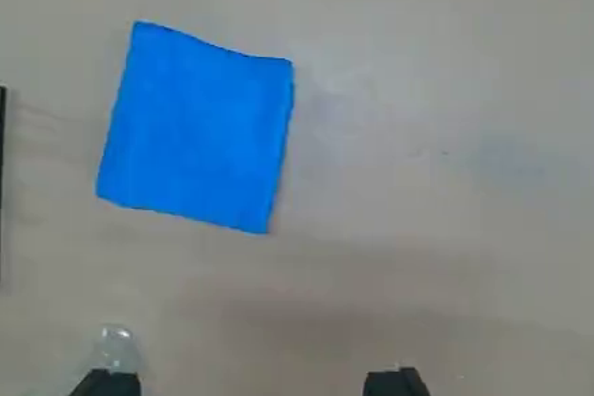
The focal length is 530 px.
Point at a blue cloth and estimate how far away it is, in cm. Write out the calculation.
Pixel: (201, 110)
Endpoints: (113, 109), (283, 148)
Apparent size = √((283 − 113)² + (148 − 109)²) = 174 px
Physical size ≈ 18.4 cm
Depth = focal length × physical size ÷ apparent size = 530 × 18.4 ÷ 174 = 56.0 cm
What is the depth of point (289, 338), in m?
0.597
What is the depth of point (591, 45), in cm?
54.9
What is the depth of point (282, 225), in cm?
58.2
